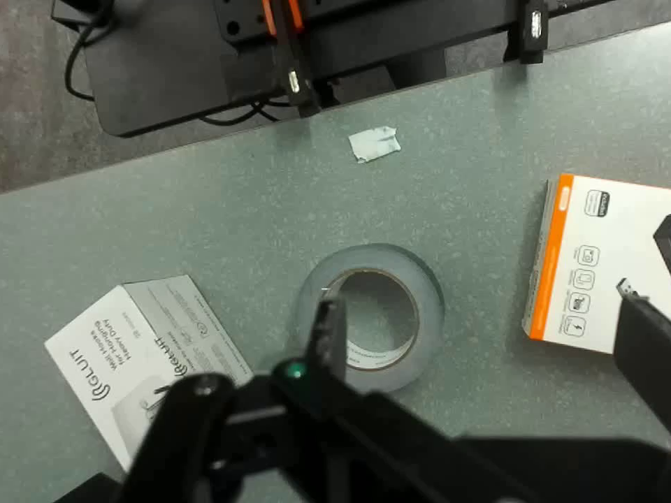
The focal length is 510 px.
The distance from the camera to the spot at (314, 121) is 0.45 m.
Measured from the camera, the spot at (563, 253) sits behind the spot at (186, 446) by 0.27 m.
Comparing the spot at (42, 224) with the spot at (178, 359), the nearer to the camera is the spot at (178, 359).
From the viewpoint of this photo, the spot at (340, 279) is 0.45 m away.
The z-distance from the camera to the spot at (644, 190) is 0.35 m.
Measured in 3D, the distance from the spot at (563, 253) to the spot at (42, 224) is 0.48 m.
